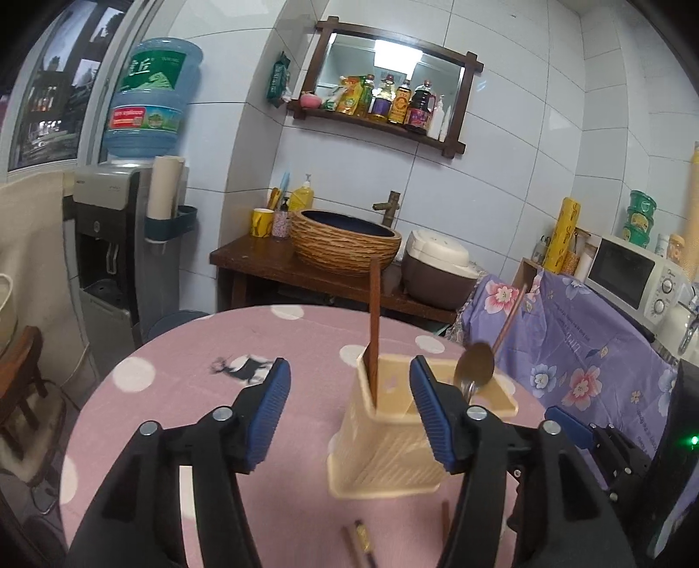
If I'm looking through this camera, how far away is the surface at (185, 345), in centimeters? 36.7 cm
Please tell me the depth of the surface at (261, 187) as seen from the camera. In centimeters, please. 101.3 cm
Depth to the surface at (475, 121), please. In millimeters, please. 931 mm
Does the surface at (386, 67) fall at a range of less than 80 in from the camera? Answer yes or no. yes
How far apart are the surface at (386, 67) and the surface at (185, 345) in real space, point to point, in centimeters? 127.0 cm
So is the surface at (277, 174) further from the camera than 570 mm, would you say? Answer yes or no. yes
